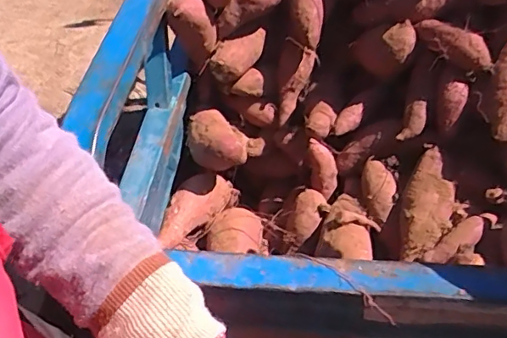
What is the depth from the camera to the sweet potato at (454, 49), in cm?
63.7
